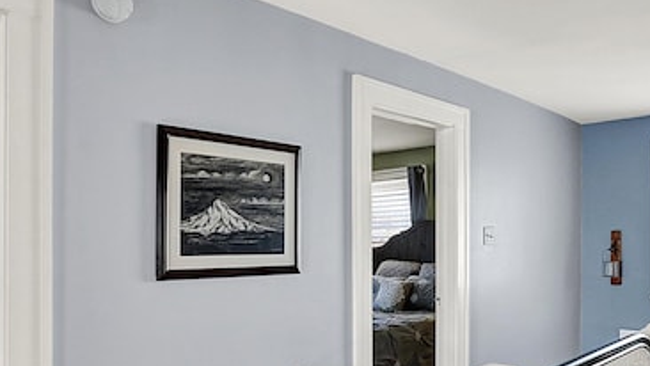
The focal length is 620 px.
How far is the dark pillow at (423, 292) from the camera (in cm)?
539.6
